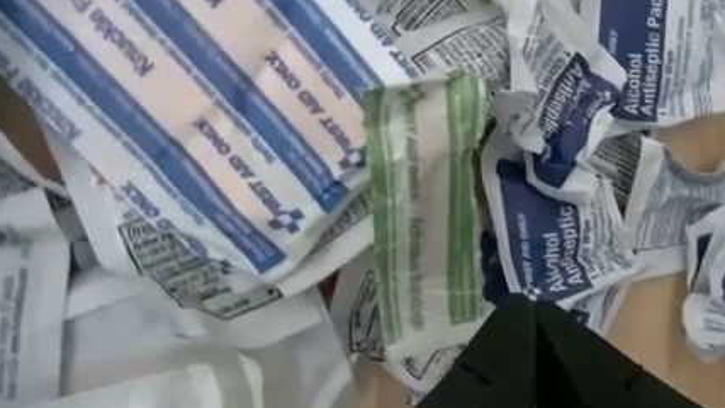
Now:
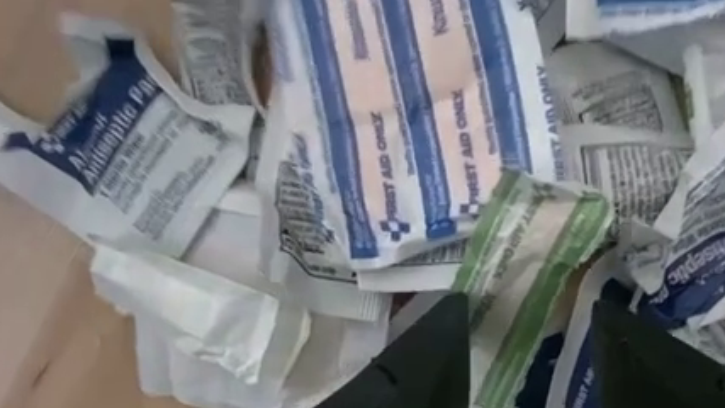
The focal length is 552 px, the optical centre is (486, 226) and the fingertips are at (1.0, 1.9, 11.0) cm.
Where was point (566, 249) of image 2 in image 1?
[462, 134]
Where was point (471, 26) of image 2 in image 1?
out of view
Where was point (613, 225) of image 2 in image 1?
[488, 95]
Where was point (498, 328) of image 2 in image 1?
[437, 246]
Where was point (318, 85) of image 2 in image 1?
[115, 124]
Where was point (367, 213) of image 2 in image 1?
[250, 222]
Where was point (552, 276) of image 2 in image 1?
[462, 167]
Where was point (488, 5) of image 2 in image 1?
out of view
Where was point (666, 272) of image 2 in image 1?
[541, 129]
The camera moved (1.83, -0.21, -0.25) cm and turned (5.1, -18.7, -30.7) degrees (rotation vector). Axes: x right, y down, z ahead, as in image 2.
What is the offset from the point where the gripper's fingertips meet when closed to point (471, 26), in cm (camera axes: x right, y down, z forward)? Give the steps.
In image 1: out of view, so can't triangulate
Estimated depth ≈ 10.7 cm
Right of the camera = (x − centre x) × depth / focal length = (471 − 486) × 10.7 / 552 = -0.3 cm
Down from the camera = (y − centre y) × depth / focal length = (26 − 226) × 10.7 / 552 = -3.9 cm
Offset = (right, down, depth) − fingertips = (-0.3, -3.9, 10.7) − (1.0, 1.9, 11.0) = (-1.3, -5.8, -0.3) cm
Between the fingers? no
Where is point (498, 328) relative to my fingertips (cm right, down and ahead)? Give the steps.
In image 1: (437, 246)
Lens distortion: small
With the camera's turn undone = (437, 246) rotated by (-5.1, 18.7, 30.7) degrees = (594, 314)
Shift in x = 594 − 498 = 96 px
Pixels from centre = 594 − 486 = 108 px
Depth = (focal length × move right − pixels from centre × move ahead) / shift = (552 × 1.83 − 108 × (-0.25)) / 96 = (1010.16 − (-27)) / 96 = 1037.16 / 96 = 10.8 cm
Right of the camera = (x − centre x) × depth / focal length = (498 − 486) × 10.8 / 552 = 0.2 cm
Down from the camera = (y − centre y) × depth / focal length = (328 − 226) × 10.8 / 552 = 2.0 cm
Offset = (right, down, depth) − fingertips = (0.2, 2.0, 10.8) − (1.0, 1.9, 11.0) = (-0.8, 0.1, -0.2) cm
Between the fingers? yes
